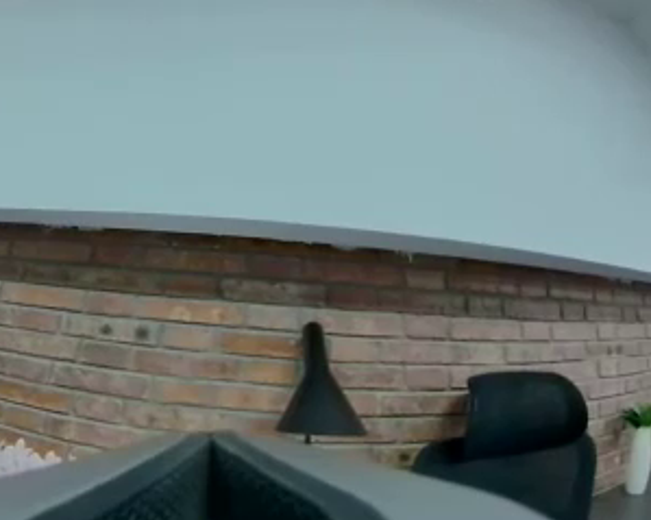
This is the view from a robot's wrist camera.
(1) how far away is pixel (x=238, y=151) from the camera in this shot
(in inches) Reply in plain English.
Solution: Approximately 26 in.
(2) Any idea how far pixel (x=449, y=301) is from pixel (x=258, y=77)? (in inches) Reply in plain English.
Solution: My estimate is 28 in.
(3) which one closer to camera, pixel (x=136, y=159) or pixel (x=258, y=77)? Reply in plain English.
Solution: Pixel (x=136, y=159), I think.
(4) distance from camera to pixel (x=160, y=72)? (in inches) Reply in plain English.
Solution: I'd estimate 26 in.
(5) Has pixel (x=201, y=181) got more than 10 in of space between it and the camera?
Solution: Yes
